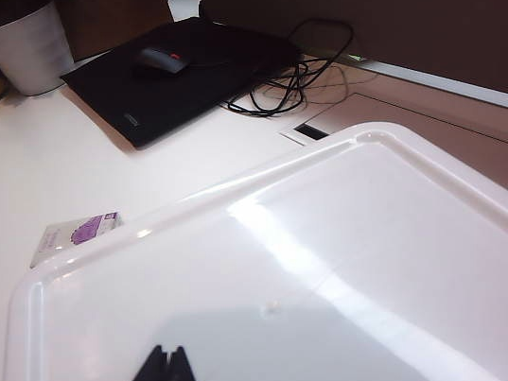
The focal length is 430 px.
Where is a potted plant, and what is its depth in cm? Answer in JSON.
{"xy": [7, 8], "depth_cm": 71.9}
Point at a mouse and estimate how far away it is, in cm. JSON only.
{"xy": [153, 60], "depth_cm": 64.9}
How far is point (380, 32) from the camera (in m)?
0.476
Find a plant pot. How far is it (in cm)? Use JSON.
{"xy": [29, 49], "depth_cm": 75.7}
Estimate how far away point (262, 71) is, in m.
0.592
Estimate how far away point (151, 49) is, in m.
0.667
